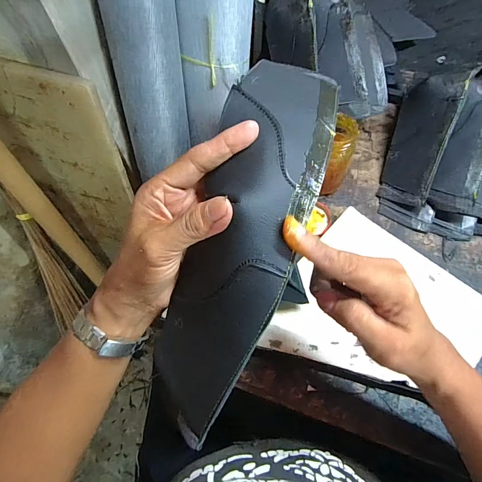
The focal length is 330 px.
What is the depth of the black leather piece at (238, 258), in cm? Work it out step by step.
Endpoints: (304, 67), (191, 449)
Real span ≈ 28.9 cm
Span in pixels = √((304 - 191)² + (449 - 67)²) = 398 px
Depth = focal length × real span / span in pixels = 330 × 28.9 / 398 = 24.0 cm
